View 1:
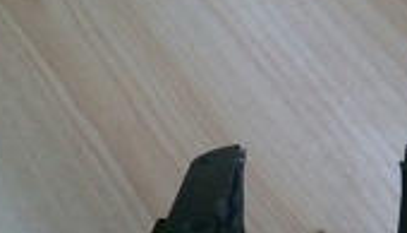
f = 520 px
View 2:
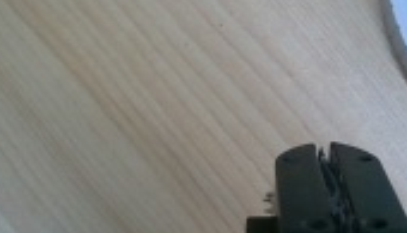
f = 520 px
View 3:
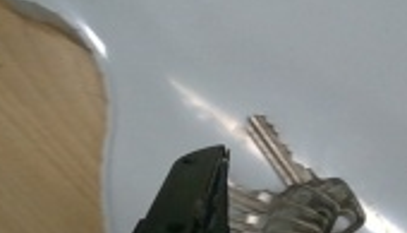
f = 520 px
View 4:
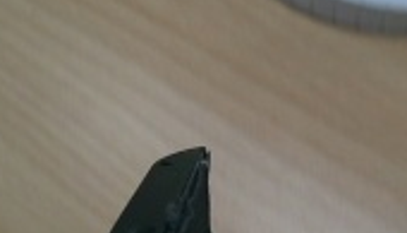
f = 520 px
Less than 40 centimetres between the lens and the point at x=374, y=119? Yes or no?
yes
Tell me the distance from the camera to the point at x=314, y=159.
18.5 centimetres.
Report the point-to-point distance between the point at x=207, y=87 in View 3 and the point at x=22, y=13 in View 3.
The distance is about 8.4 centimetres.
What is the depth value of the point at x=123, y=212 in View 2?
Close to 24.1 centimetres.
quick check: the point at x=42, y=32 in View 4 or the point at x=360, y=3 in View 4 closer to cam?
The point at x=360, y=3 in View 4, I think.
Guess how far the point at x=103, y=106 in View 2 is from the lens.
Close to 25.1 centimetres.
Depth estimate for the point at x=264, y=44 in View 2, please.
It's about 24.3 centimetres away.
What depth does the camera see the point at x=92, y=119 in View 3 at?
Maybe 20.4 centimetres.
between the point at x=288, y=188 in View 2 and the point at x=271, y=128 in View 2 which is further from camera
The point at x=271, y=128 in View 2, by depth.
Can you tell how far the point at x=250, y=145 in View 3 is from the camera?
18.0 centimetres, roughly.
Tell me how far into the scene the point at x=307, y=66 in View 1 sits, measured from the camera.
Looks like 20.5 centimetres.
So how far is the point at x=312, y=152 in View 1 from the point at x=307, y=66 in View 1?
That's roughly 3.6 centimetres.
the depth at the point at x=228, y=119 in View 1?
It's about 20.5 centimetres away.
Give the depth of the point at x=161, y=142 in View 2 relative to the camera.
It's about 24.4 centimetres away.
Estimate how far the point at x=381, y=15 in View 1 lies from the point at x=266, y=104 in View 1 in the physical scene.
Best guess: 6.0 centimetres.
